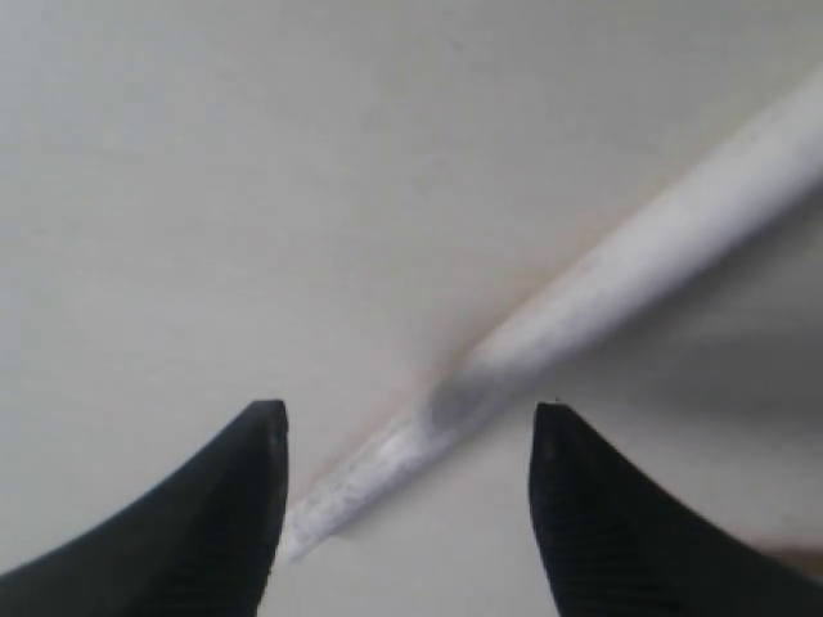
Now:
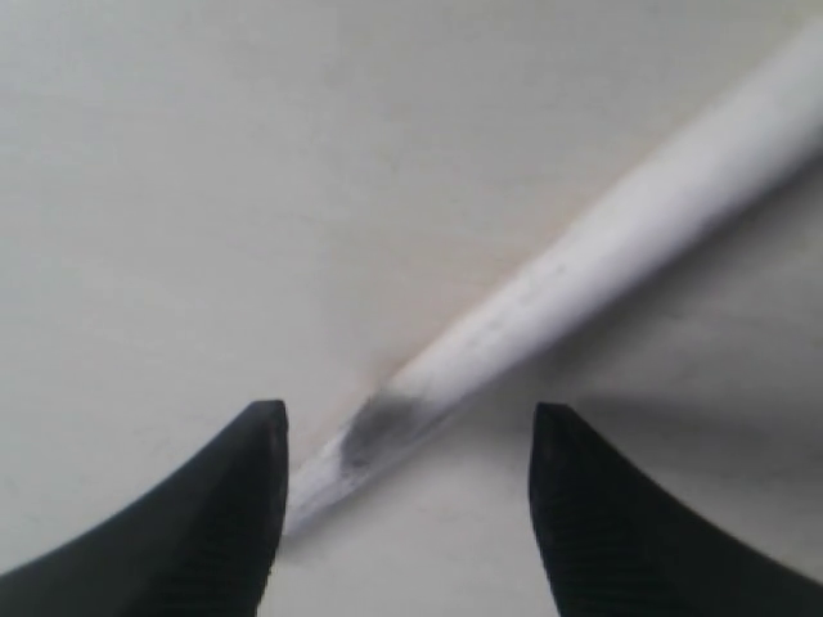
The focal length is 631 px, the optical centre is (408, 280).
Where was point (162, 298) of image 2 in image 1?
[226, 319]
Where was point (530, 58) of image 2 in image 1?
[559, 102]
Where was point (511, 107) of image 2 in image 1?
[542, 143]
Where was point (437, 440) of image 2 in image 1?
[481, 430]
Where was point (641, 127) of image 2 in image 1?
[660, 156]
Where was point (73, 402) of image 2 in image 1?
[143, 413]
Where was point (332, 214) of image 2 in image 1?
[381, 240]
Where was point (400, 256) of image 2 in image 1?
[444, 273]
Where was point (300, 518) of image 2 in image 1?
[360, 506]
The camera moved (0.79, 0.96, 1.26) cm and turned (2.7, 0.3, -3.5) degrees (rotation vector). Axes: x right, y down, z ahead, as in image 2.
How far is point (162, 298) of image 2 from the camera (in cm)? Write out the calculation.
Same point in image 1: (226, 319)
Lens distortion: small
With the camera's turn undone = (226, 319) rotated by (-2.7, -0.3, 3.5) degrees = (219, 338)
Shift in x = 219 - 162 = 57 px
Pixels from centre = 219 - 408 = -189 px
Depth = (focal length · move right - pixels from centre · move ahead) / shift = (631 · 0.79 - (-189) · 1.26) / 57 = (498.49 - (-238.14)) / 57 = 736.63 / 57 = 12.9 cm
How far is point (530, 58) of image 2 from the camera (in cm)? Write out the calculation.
Same point in image 1: (559, 102)
Lens distortion: small
With the camera's turn undone = (559, 102) rotated by (-2.7, -0.3, 3.5) degrees = (563, 143)
Shift in y = 143 - 58 = 85 px
Pixels from centre = 143 - 280 = -137 px
Depth = (focal length · move down - pixels from centre · move ahead) / shift = (631 · 0.96 - (-137) · 1.26) / 85 = (605.76 - (-172.62)) / 85 = 778.38 / 85 = 9.2 cm
